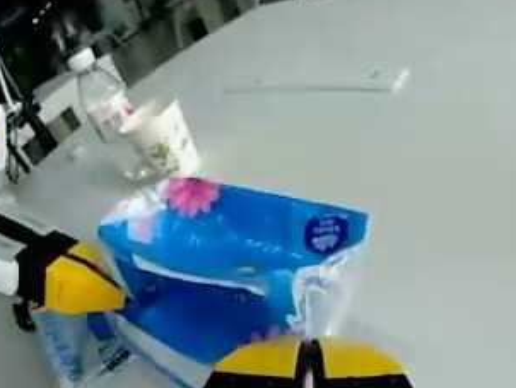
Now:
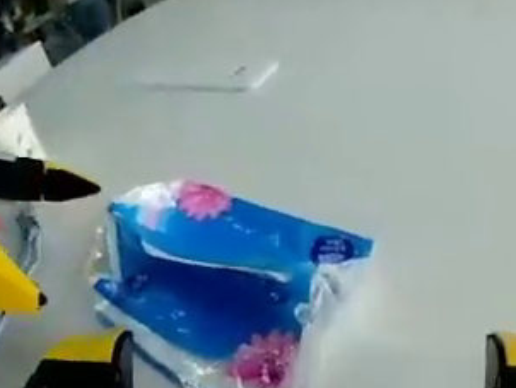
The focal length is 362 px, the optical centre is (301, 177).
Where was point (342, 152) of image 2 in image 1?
[492, 137]
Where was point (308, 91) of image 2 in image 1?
[445, 92]
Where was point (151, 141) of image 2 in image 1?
[313, 132]
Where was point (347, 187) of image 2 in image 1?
[504, 160]
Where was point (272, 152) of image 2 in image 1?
[436, 138]
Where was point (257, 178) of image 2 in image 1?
[431, 157]
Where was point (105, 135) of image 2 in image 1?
[255, 129]
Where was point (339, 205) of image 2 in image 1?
[502, 173]
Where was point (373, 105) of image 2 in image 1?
[502, 102]
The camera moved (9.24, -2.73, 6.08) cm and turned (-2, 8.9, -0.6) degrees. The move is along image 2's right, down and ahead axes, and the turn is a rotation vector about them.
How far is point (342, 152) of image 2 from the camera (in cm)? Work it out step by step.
Same point in image 1: (492, 137)
Lens distortion: too large to triangulate
Depth: about 24.1 cm
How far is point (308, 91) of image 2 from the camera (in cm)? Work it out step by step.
Same point in image 1: (445, 92)
Lens distortion: too large to triangulate
Depth: about 31.4 cm
